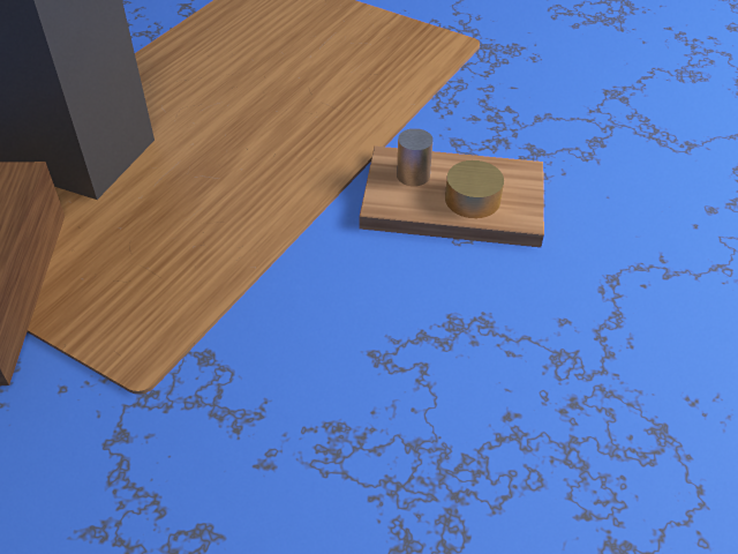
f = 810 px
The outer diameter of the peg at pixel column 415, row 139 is 0.8 inches.
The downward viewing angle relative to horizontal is 47°.
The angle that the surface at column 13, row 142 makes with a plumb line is 0°.
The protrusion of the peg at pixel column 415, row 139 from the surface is 1.1 inches.
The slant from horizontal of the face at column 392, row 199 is 0°.
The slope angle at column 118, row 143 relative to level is 90°.
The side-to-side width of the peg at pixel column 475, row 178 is 1.3 inches.
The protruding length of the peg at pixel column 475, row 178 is 0.6 inches.
